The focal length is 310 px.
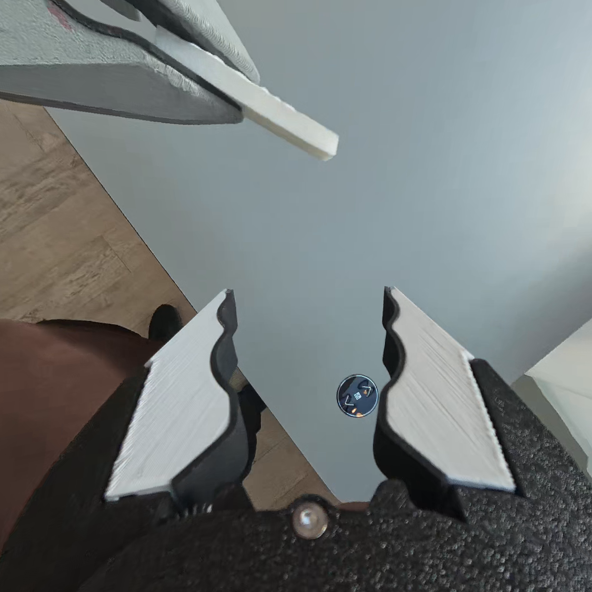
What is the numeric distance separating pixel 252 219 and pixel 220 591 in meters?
0.24

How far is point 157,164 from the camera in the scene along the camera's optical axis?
0.25 metres

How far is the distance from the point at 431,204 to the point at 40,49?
0.841 ft

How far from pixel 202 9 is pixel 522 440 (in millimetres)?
127

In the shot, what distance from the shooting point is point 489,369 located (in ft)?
0.28

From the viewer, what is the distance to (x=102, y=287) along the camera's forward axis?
114.2 cm

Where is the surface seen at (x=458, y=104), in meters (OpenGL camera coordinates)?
(0.143, 0.164, -0.277)

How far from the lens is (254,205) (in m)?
0.26

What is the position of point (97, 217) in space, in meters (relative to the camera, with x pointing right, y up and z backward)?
(-0.696, 0.267, -1.169)

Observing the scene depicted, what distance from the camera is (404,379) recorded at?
0.269 feet

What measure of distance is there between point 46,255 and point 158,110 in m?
1.34

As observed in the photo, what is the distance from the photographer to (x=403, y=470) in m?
0.07

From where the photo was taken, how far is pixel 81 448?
0.07 metres

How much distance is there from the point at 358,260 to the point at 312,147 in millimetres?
172

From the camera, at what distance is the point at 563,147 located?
11.01 inches

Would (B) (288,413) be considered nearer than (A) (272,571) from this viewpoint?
No

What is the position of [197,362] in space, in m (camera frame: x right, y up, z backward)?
(-0.028, -0.020, -0.091)

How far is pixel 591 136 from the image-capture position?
282mm

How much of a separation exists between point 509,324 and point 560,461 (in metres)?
0.24

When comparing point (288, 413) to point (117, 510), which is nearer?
point (117, 510)
